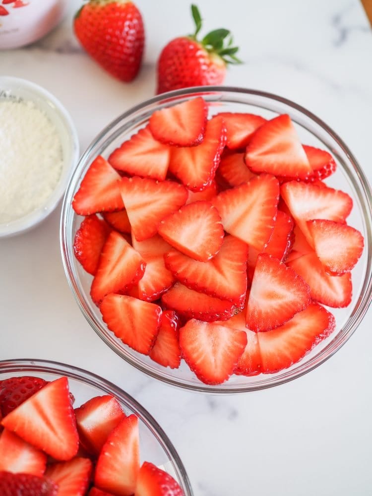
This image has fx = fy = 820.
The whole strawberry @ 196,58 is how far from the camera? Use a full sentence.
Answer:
The whole strawberry @ 196,58 sits 42.4 cm from the camera.
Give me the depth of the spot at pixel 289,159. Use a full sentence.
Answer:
The spot at pixel 289,159 appears at a camera distance of 39.7 cm.
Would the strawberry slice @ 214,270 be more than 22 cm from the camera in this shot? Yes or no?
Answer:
yes
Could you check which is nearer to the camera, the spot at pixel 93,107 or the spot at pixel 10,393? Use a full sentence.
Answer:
Between the spot at pixel 93,107 and the spot at pixel 10,393, the lens is nearest to the spot at pixel 10,393.
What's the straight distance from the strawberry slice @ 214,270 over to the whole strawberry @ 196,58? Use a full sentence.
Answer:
The whole strawberry @ 196,58 lies at a distance from the strawberry slice @ 214,270 of about 11.5 cm.
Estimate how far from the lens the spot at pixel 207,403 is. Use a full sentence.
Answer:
In this image, the depth of the spot at pixel 207,403 is roughly 42.5 cm.
